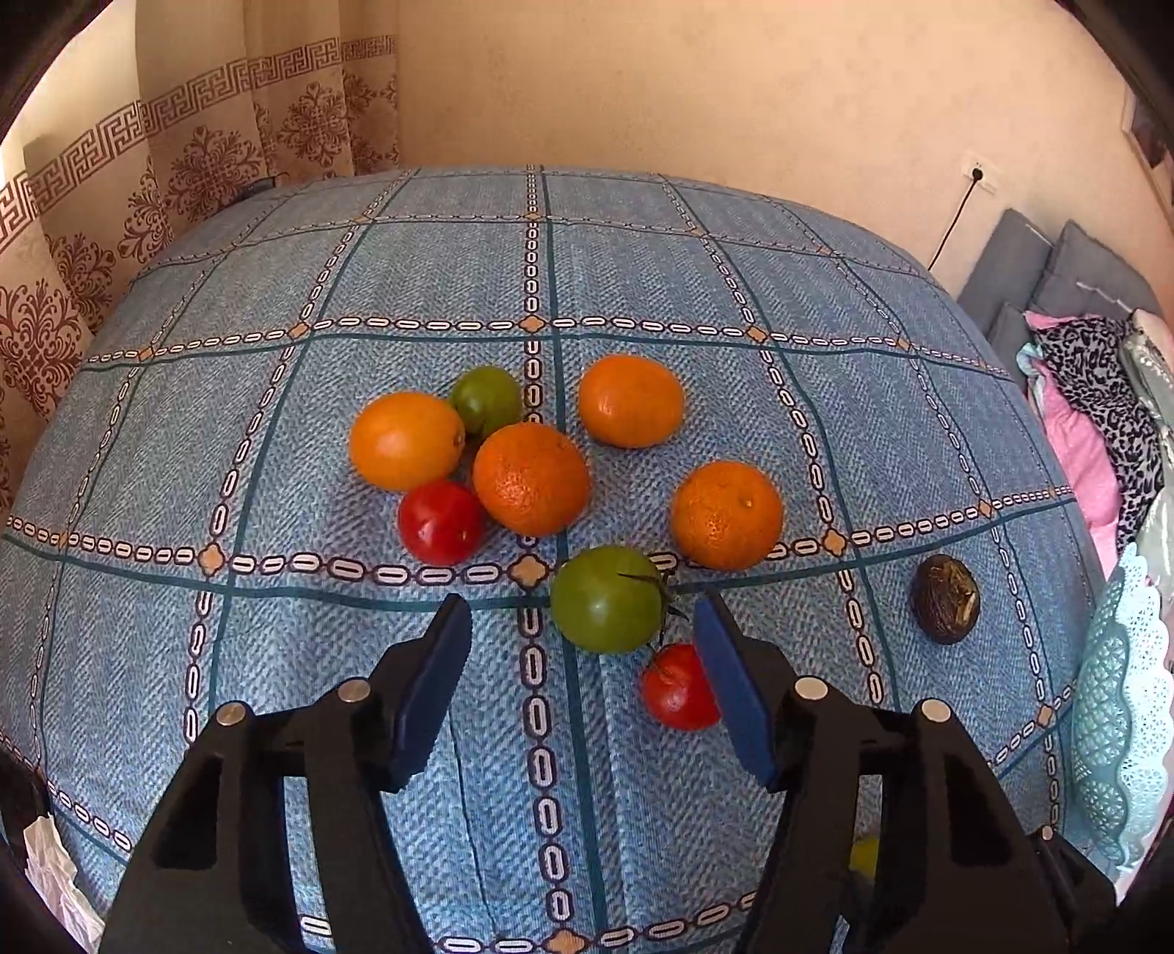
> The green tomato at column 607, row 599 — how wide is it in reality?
It measures about 3.4 centimeters.
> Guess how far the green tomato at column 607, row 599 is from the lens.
About 11.9 centimeters from the camera.
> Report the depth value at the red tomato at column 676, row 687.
The camera is 11.6 centimeters from the red tomato at column 676, row 687.
